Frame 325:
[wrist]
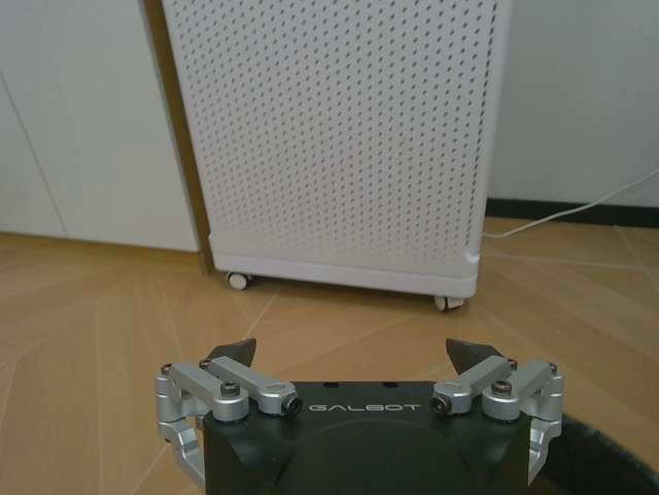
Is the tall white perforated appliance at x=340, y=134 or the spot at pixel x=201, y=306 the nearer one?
The tall white perforated appliance at x=340, y=134.
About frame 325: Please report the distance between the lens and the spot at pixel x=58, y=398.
About 26.5 in.
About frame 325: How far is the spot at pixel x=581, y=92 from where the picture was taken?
About 39.3 in.
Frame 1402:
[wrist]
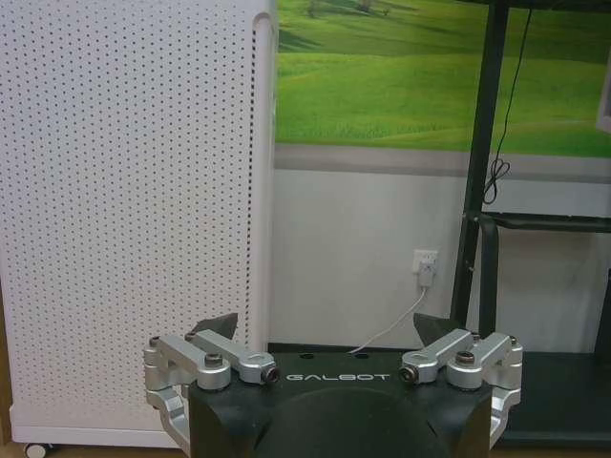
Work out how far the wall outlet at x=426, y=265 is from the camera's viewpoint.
About 51.0 in.
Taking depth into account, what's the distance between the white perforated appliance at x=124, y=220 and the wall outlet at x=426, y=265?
About 37.7 in.
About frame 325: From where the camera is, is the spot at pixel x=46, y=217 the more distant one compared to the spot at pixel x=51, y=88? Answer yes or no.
Yes.
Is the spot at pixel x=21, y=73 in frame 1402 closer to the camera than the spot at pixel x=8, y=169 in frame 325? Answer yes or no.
Yes.
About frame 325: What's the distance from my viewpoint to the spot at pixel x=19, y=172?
About 39.1 in.
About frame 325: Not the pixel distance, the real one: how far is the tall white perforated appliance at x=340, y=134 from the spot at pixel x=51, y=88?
About 25.2 in.
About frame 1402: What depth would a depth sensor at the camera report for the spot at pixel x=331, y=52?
About 46.8 in.
